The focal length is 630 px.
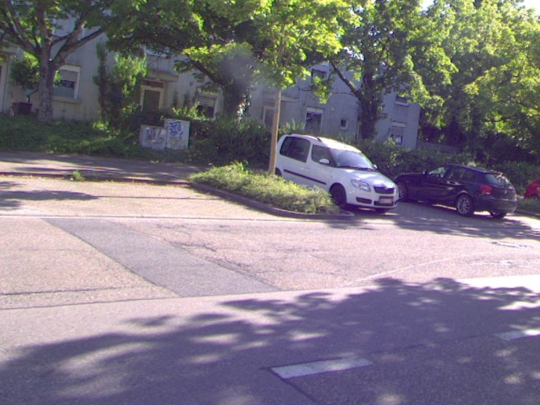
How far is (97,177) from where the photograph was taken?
15161 millimetres

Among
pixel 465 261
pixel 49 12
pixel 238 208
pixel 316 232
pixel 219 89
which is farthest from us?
pixel 219 89

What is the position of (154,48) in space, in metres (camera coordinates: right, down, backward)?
(-4.49, -5.98, -26.21)

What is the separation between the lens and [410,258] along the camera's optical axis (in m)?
9.19

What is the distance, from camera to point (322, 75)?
1484 inches

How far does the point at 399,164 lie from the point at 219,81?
8.69 m

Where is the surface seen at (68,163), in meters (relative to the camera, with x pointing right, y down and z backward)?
(-5.14, -1.03, -17.74)

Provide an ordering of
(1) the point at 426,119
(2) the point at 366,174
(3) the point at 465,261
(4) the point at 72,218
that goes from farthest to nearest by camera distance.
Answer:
1. (1) the point at 426,119
2. (2) the point at 366,174
3. (4) the point at 72,218
4. (3) the point at 465,261

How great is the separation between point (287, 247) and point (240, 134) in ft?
44.8

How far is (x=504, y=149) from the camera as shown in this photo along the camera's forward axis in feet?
136

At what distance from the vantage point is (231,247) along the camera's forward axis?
29.3ft

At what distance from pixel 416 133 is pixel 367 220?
28.9m

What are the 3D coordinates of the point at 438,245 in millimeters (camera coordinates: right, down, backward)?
(3047, 765, -11104)

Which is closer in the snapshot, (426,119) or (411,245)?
(411,245)

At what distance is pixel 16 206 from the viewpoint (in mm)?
10817

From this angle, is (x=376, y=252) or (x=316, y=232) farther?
(x=316, y=232)

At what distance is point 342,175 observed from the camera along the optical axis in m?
15.0

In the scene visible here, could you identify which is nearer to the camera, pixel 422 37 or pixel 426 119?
pixel 422 37

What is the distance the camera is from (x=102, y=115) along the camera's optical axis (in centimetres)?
3099

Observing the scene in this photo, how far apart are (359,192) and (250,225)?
3814 millimetres

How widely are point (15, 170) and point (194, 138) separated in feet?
28.7

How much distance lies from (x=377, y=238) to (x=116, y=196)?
17.2 feet

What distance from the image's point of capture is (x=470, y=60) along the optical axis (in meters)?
30.9
